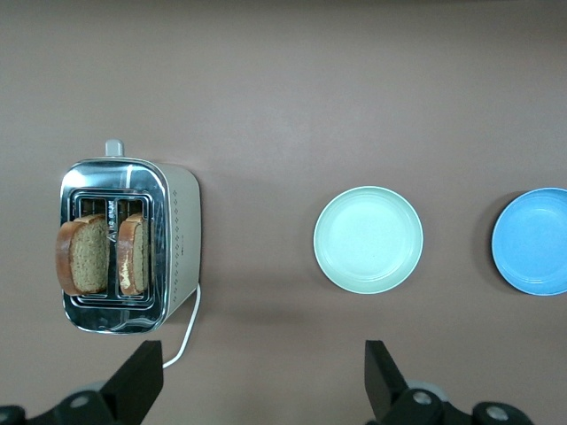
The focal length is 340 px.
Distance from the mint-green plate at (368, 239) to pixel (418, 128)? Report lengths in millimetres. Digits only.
223
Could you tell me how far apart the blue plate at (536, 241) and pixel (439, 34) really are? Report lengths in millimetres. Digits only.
421
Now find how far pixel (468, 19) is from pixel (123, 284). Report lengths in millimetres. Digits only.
709
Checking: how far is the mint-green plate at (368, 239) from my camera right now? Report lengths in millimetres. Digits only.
640
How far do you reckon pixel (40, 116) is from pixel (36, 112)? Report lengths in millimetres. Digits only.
9
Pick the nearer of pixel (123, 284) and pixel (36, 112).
pixel (123, 284)
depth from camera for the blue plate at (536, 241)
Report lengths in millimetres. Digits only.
635
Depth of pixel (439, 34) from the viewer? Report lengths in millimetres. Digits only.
609
